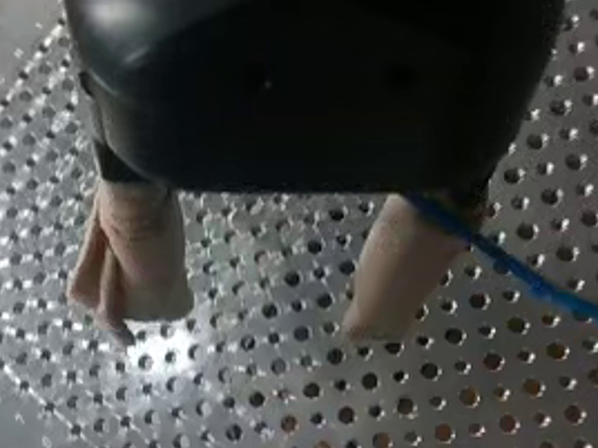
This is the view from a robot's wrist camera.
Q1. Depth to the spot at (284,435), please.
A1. Relative to the camera, the spot at (284,435) sits at a depth of 32.6 centimeters.

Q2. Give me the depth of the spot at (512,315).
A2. The spot at (512,315) lies at roughly 32.2 centimeters from the camera.

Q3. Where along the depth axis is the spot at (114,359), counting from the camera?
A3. The camera is separated from the spot at (114,359) by 35.0 centimeters.

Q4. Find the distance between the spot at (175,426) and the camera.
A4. In camera coordinates, the spot at (175,426) has a depth of 33.6 centimeters.

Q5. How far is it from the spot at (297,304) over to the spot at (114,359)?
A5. The real-world distance between the spot at (297,304) and the spot at (114,359) is approximately 10.2 centimeters.

